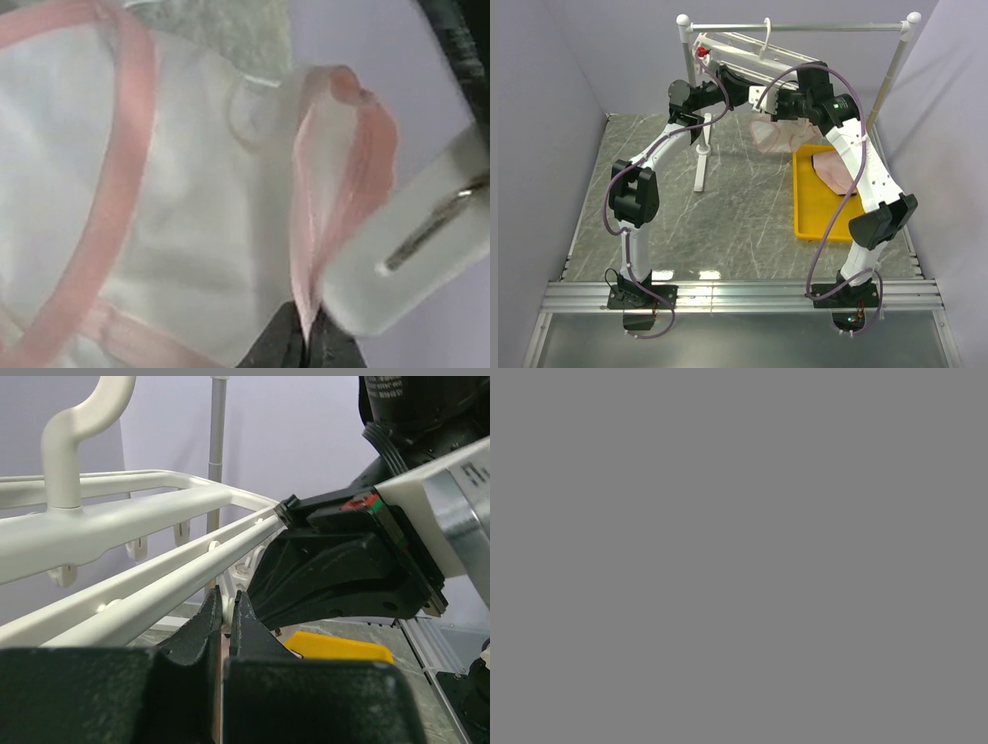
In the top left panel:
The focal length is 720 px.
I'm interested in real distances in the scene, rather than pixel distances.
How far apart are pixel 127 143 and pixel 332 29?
1.347 ft

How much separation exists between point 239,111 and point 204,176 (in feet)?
0.057

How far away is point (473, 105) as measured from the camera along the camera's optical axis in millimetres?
90

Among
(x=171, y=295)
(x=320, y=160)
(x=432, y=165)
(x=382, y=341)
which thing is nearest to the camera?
(x=432, y=165)

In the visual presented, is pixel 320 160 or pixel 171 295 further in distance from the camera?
pixel 171 295

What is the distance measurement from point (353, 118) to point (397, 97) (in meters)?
0.386

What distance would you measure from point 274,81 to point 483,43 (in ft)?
1.587

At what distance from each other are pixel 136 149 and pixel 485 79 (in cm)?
10.2

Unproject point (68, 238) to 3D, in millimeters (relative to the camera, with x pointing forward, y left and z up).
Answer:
(177, 41, -13)

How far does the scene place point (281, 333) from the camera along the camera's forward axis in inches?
4.82

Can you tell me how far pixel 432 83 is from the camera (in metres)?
0.502

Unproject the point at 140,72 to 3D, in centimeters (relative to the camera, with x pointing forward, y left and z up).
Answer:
(17.9, 2.4, 2.7)

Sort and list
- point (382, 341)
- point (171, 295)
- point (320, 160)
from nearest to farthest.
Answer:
point (320, 160) → point (171, 295) → point (382, 341)

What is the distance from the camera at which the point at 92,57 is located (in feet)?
0.610

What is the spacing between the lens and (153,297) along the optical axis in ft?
0.553

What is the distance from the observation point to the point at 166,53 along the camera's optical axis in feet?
0.600

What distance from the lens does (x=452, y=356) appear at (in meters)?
0.526

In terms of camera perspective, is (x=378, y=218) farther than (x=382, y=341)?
No

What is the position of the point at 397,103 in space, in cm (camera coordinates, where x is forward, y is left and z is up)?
(52.6, -11.2, 5.9)

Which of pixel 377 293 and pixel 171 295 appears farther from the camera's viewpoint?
pixel 171 295

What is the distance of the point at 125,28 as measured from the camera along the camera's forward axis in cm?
18.4

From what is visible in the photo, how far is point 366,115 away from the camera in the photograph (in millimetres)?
153

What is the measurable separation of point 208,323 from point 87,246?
0.109 feet
